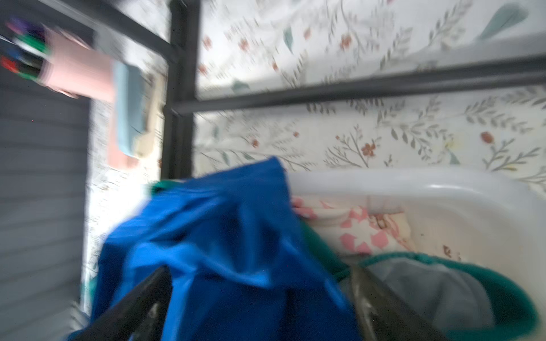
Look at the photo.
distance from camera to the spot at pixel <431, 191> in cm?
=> ~17.2 cm
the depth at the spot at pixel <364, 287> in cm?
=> ~8.5 cm
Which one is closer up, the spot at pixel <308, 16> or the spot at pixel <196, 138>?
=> the spot at pixel <308, 16>
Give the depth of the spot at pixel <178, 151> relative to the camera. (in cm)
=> ~29.6 cm
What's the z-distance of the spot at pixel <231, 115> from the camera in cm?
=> ~28.1 cm
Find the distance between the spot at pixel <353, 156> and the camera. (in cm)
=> ~20.3 cm
